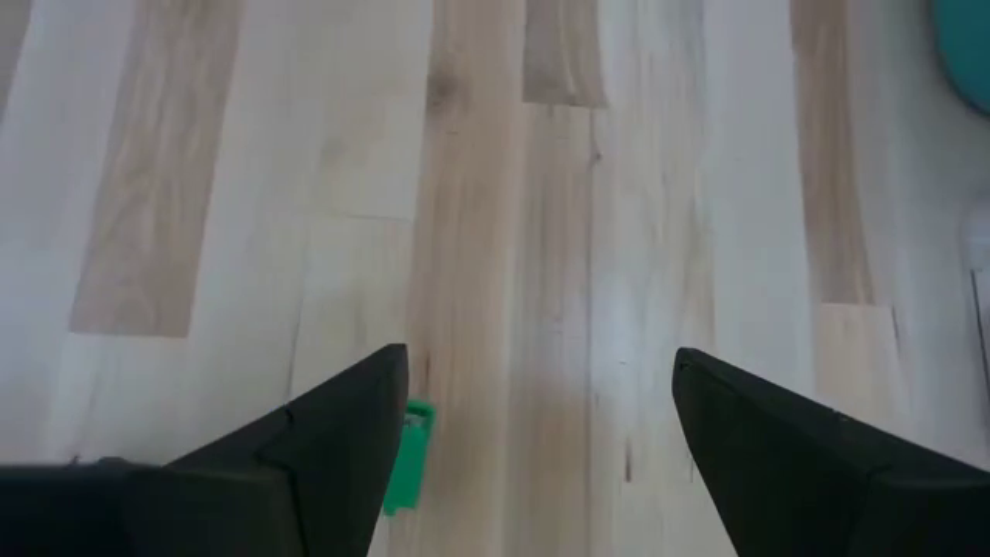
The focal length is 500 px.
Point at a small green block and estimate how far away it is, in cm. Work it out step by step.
Location: (418, 424)
Endpoints: (399, 508), (424, 403)
Size in the image = √((424 - 399)² + (508 - 403)²) = 108 px
Physical size ≈ 3.8 cm
Depth = focal length · physical size / size in the image = 500 · 3.8 / 108 = 17.6 cm
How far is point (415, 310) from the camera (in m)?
0.209
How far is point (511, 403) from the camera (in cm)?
20.4
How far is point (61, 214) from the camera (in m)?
0.208
